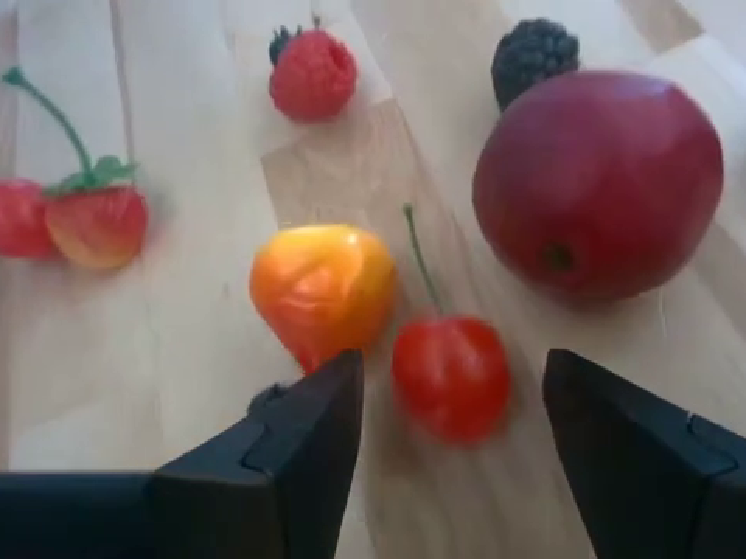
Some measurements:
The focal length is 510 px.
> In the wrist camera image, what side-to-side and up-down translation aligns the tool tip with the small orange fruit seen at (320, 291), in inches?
1.2 left, 0.7 up
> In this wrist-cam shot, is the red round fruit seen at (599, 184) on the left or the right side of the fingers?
right
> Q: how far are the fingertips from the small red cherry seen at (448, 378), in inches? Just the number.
0.4
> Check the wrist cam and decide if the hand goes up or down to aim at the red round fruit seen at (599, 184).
up
